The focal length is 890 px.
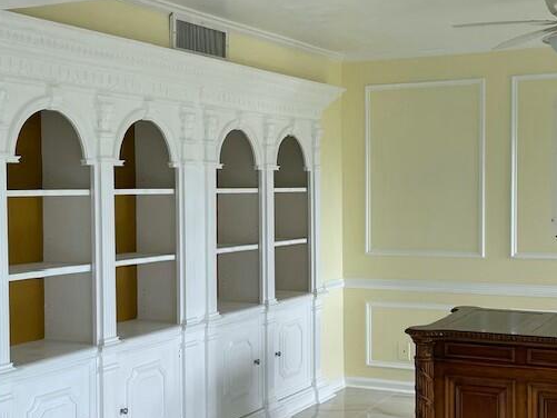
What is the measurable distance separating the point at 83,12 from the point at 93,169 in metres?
0.78

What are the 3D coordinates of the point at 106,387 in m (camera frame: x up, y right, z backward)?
(-0.91, -0.88, -4.54)

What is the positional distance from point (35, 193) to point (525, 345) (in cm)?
250

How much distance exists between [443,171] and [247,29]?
1992mm

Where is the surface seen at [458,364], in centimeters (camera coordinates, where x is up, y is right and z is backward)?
(-82, 95, -465)

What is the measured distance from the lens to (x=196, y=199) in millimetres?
5273

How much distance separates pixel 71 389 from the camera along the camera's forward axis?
4326 mm

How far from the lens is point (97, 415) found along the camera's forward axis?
4493 mm

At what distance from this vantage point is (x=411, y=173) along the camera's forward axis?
6.92 metres

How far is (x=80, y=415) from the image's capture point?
14.4 feet

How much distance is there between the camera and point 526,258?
257 inches

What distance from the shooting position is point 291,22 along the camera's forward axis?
5.65m

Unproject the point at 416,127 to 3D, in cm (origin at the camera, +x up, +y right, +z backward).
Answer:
(63, 107, -689)

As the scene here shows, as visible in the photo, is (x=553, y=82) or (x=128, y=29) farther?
(x=553, y=82)

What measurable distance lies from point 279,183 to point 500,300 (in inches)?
74.4

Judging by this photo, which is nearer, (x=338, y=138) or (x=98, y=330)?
(x=98, y=330)

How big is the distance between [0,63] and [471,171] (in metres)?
3.87

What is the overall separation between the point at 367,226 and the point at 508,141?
4.24 ft

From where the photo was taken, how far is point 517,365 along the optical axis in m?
4.51

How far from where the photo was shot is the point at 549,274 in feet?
21.2

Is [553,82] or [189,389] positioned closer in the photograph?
[189,389]

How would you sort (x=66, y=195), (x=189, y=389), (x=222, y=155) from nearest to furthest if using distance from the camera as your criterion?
(x=66, y=195), (x=189, y=389), (x=222, y=155)

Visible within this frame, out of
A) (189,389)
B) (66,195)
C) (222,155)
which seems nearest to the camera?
(66,195)
